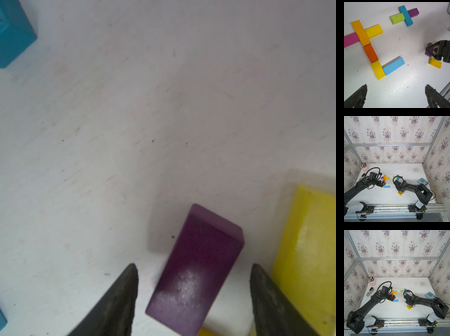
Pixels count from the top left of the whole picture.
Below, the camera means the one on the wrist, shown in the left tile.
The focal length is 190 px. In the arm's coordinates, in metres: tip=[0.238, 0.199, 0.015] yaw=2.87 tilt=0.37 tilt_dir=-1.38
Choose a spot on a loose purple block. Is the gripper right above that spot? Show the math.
Loose purple block: pixel (199, 250)
Spot straight below the gripper: (191, 274)
Error right in the picture: about 0.004 m
Error up in the picture: about 0.015 m
Picture right, in the arm's axes = (cos(yaw), sin(yaw)) = (cos(2.87), sin(2.87)) = (-0.963, 0.268)
Picture up, in the arm's axes = (-sin(yaw), cos(yaw)) = (-0.268, -0.963)
Move = error right * picture right + error up * picture up = 0.004 * (-0.963, 0.268) + 0.015 * (-0.268, -0.963) = (-0.008, -0.013) m
New position = tip + move = (0.238, 0.199) + (-0.008, -0.013) = (0.230, 0.186) m
Distance to move = sqrt((-0.008)^2 + (-0.013)^2) = 0.015 m
Lined up (within 0.02 m)? 0.015 < 0.02, so yes
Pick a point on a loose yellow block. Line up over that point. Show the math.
Loose yellow block: pixel (327, 256)
Spot straight below the gripper: (191, 274)
Error right in the picture: about 0.058 m
Error up in the picture: about 0.017 m
Picture right, in the arm's axes = (cos(yaw), sin(yaw)) = (cos(2.87), sin(2.87)) = (-0.963, 0.268)
Picture up, in the arm's axes = (-sin(yaw), cos(yaw)) = (-0.268, -0.963)
Move = error right * picture right + error up * picture up = 0.058 * (-0.963, 0.268) + 0.017 * (-0.268, -0.963) = (-0.060, -0.001) m
New position = tip + move = (0.238, 0.199) + (-0.060, -0.001) = (0.178, 0.198) m
Distance to move = sqrt((-0.060)^2 + (-0.001)^2) = 0.060 m
Lined up already (within 0.02 m)? 0.060 >= 0.02, so no
